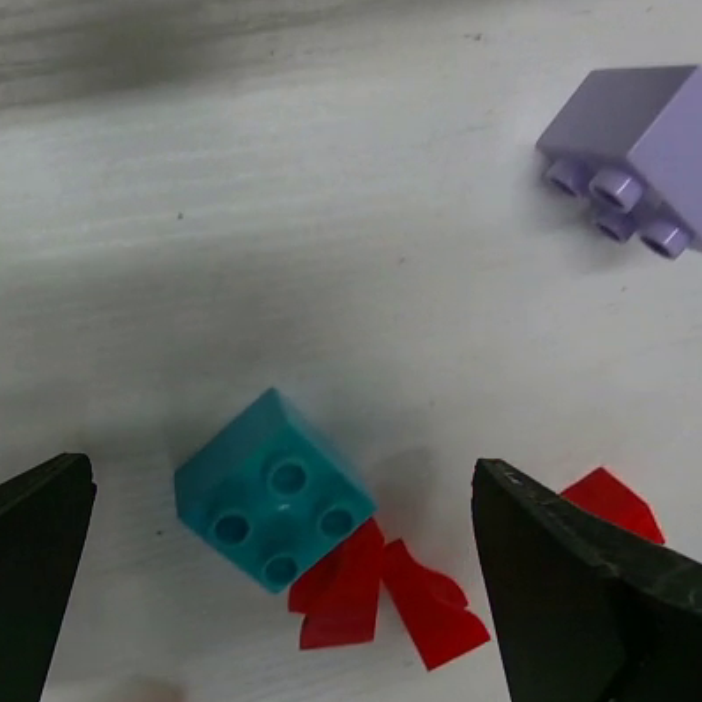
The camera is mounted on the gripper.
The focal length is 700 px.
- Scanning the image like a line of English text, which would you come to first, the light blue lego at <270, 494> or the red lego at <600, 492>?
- the light blue lego
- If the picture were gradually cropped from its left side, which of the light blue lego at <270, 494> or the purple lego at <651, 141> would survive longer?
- the purple lego
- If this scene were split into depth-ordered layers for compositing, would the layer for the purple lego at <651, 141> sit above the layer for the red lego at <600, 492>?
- yes
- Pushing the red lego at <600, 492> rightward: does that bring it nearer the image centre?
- no
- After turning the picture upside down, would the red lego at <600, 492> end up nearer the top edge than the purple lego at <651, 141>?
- yes
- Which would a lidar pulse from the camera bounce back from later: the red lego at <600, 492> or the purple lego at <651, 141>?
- the red lego
